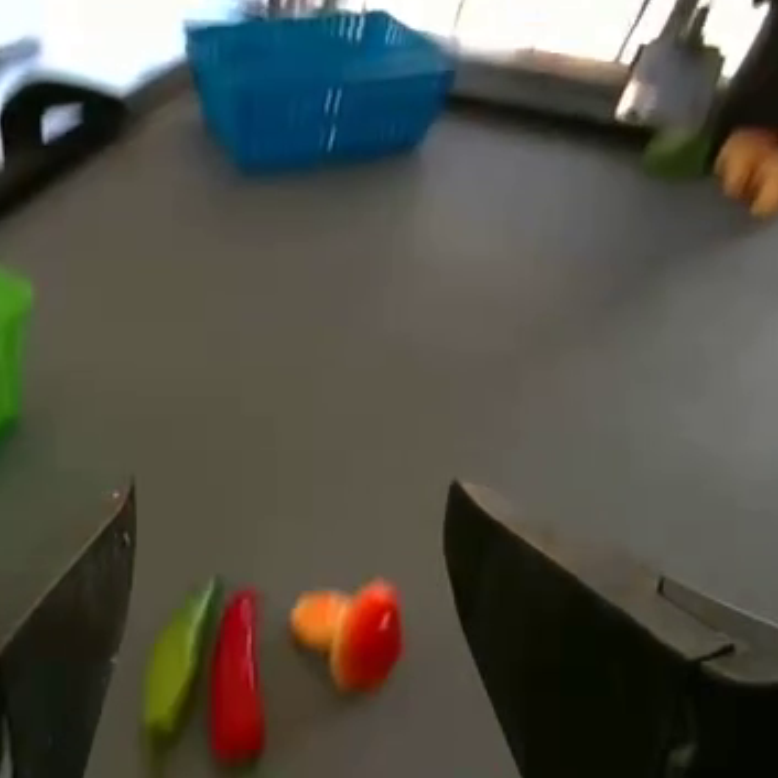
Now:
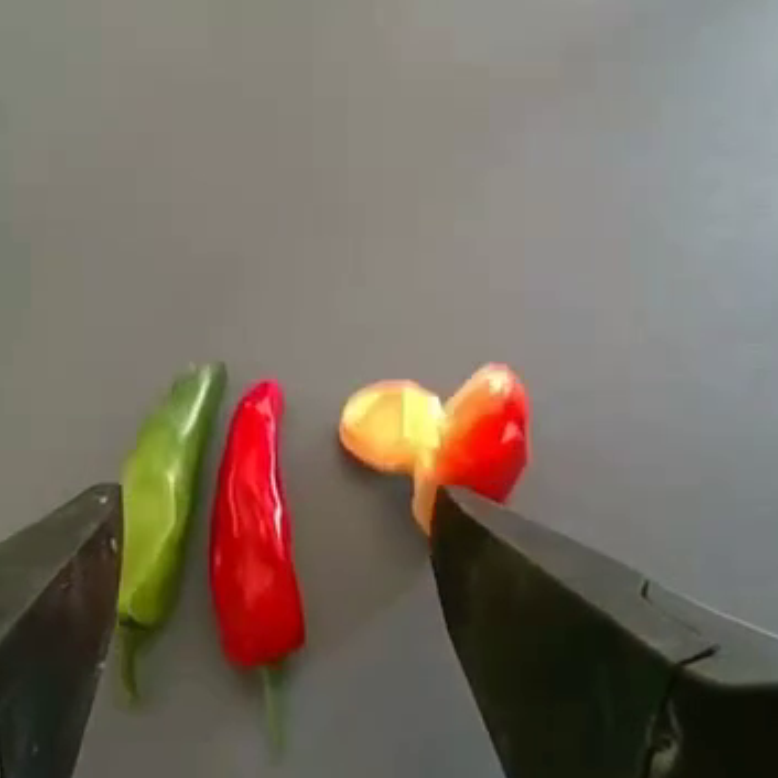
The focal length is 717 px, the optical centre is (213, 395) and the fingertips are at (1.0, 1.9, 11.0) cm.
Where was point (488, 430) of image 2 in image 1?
[372, 619]
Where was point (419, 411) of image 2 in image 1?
[337, 607]
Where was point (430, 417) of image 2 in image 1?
[341, 610]
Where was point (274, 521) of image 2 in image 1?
[249, 674]
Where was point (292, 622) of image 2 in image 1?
[258, 734]
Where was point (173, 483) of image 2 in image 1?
[188, 647]
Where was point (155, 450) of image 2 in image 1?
[180, 627]
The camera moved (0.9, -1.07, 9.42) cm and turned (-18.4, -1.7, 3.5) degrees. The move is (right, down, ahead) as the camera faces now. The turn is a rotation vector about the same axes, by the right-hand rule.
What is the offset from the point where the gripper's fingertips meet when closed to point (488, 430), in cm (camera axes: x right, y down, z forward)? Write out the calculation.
Match in image 1: (372, 619)
Lens distortion: small
Corrected for the turn = (372, 619) rotated by (18.4, 1.7, -3.5) degrees = (393, 372)
Disparity in x = 393 - 488 = -95 px
Pixels from centre = 393 - 213 = 180 px
Depth = (focal length * move right - pixels from centre * move ahead) / disparity = (717 * 0.9 - 180 * 9.42) / (-95) = (645.3 - 1695.6) / (-95) = -1050.3 / (-95) = 11.1 cm
Right of the camera = (x - centre x) * depth / focal length = (488 - 213) * 11.1 / 717 = 4.3 cm
Down from the camera = (y - centre y) * depth / focal length = (430 - 395) * 11.1 / 717 = 0.5 cm
From the fingertips = (right, down, depth) - fingertips = (4.3, 0.5, 11.1) - (1.0, 1.9, 11.0) = (3.3, -1.4, 0.1) cm
Between the fingers? maybe
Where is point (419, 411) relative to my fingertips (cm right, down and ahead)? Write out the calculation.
Match in image 1: (337, 607)
Lens distortion: small
Corrected for the turn = (337, 607) rotated by (18.4, 1.7, -3.5) degrees = (359, 363)
Disparity in x = 359 - 419 = -60 px
Pixels from centre = 359 - 213 = 146 px
Depth = (focal length * move right - pixels from centre * move ahead) / disparity = (717 * 0.9 - 146 * 9.42) / (-60) = (645.3 - 1375.32) / (-60) = -730.02 / (-60) = 12.2 cm
Right of the camera = (x - centre x) * depth / focal length = (419 - 213) * 12.2 / 717 = 3.5 cm
Down from the camera = (y - centre y) * depth / focal length = (411 - 395) * 12.2 / 717 = 0.3 cm
From the fingertips = (right, down, depth) - fingertips = (3.5, 0.3, 12.2) - (1.0, 1.9, 11.0) = (2.5, -1.6, 1.2) cm
Between the fingers? no
